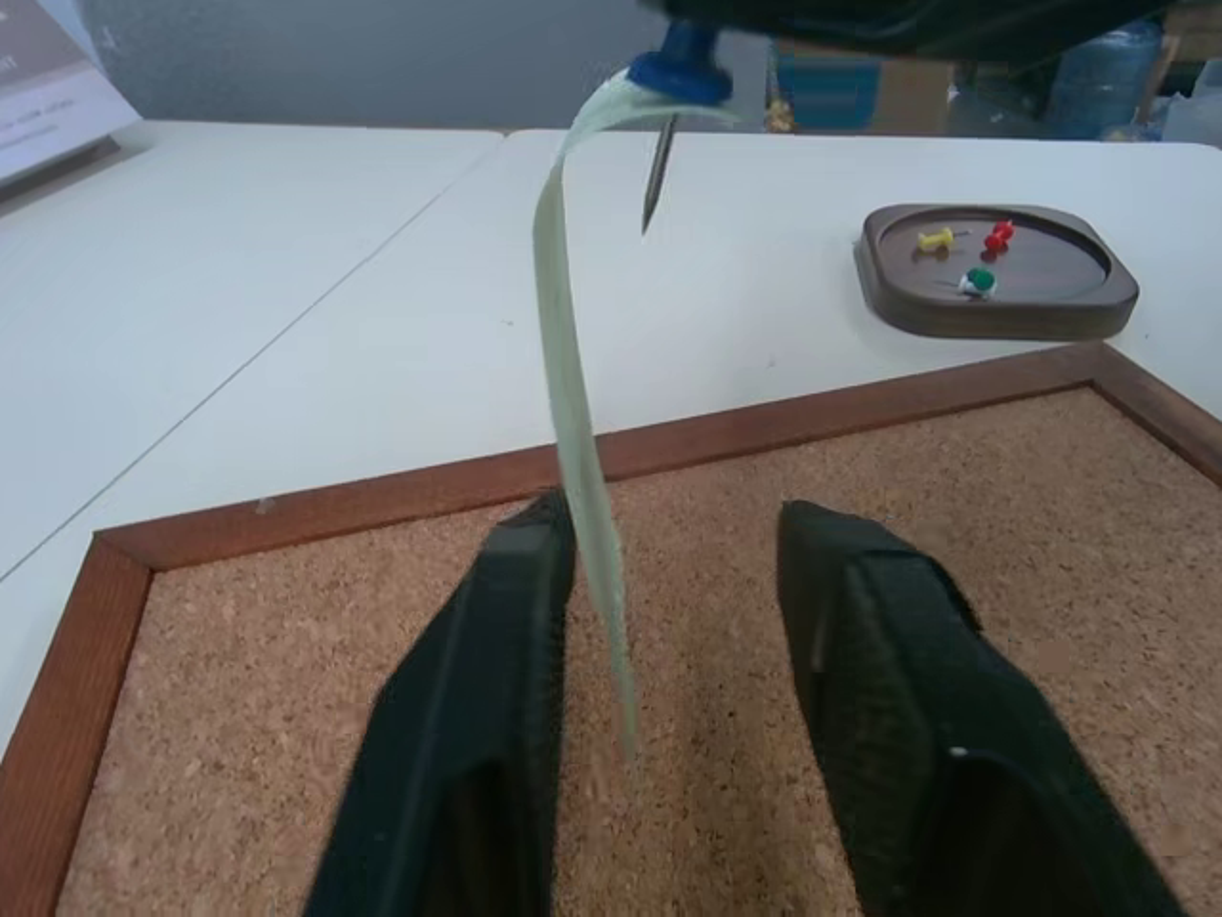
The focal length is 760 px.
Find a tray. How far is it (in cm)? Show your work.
Pixel: (898, 285)
Opposite edges: (858, 273), (1127, 273)
Size in pixels = 1127 - 858 = 269 px
Actual size ≈ 9.4 cm
Depth = focal length · actual size / size in pixels = 760 · 9.4 / 269 = 26.6 cm
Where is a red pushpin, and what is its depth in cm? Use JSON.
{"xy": [995, 239], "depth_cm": 29.3}
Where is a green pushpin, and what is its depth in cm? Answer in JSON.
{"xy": [978, 281], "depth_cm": 26.5}
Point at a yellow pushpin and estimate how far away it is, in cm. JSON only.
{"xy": [932, 239], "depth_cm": 29.7}
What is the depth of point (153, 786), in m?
0.141
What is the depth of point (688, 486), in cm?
19.7
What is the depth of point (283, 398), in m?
0.261
